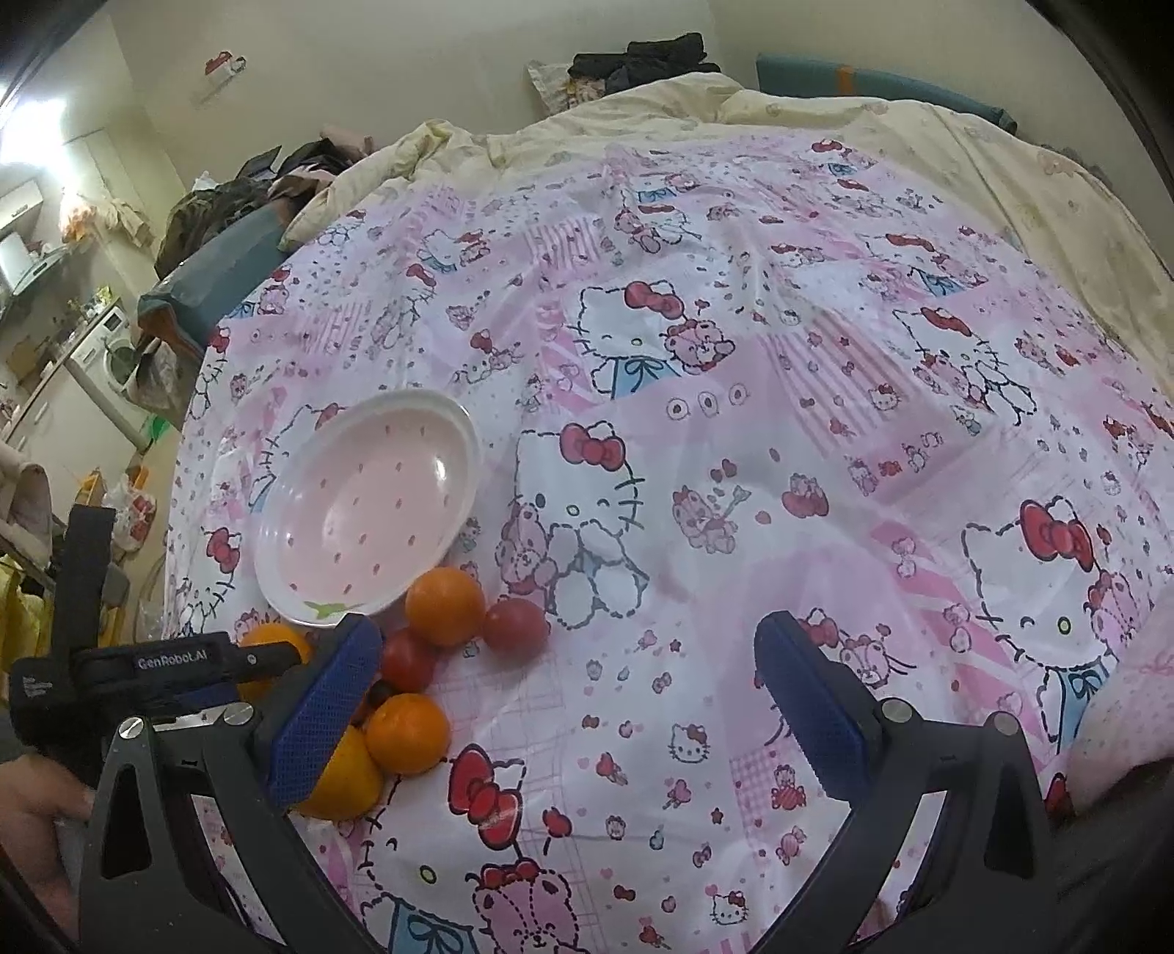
to get centred horizontally in the frame, the orange @ (405, 733) needs to go right.
The orange @ (405, 733) reaches the dark red round fruit @ (515, 627) after moving, by the camera's directions, 0.051 metres to the right, 0.048 metres up and 0.030 metres forward.
